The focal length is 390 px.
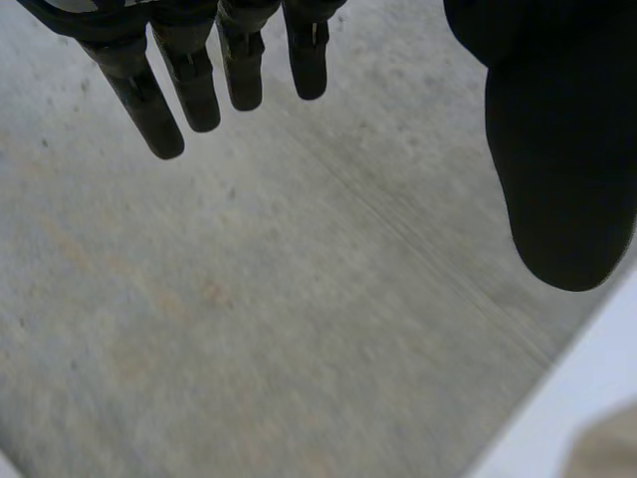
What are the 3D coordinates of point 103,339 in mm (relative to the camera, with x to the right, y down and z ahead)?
(-291, 130, 521)

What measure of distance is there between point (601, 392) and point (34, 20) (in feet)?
3.03

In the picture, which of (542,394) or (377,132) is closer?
(542,394)

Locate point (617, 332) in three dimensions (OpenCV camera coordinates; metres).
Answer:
(0.365, 0.110, 0.474)

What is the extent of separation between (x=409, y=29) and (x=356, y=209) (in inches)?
12.26

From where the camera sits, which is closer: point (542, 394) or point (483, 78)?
point (542, 394)

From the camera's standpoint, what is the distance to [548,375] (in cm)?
52.0

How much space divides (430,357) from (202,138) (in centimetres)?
44.8

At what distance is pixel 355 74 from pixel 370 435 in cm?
52.1

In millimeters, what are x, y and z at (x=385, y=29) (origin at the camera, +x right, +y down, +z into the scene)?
(105, -339, 618)

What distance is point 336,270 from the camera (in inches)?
21.47

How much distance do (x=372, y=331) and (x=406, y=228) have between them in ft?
0.50

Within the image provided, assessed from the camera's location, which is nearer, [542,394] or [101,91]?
[542,394]

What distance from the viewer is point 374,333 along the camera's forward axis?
0.53m

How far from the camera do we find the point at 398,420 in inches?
20.11

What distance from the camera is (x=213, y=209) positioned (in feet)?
1.83

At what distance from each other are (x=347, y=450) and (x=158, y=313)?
0.31 m

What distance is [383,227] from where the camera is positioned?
558mm

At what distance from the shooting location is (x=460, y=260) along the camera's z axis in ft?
1.81

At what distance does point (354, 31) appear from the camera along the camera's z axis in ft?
2.02

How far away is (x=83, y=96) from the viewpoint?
0.58m
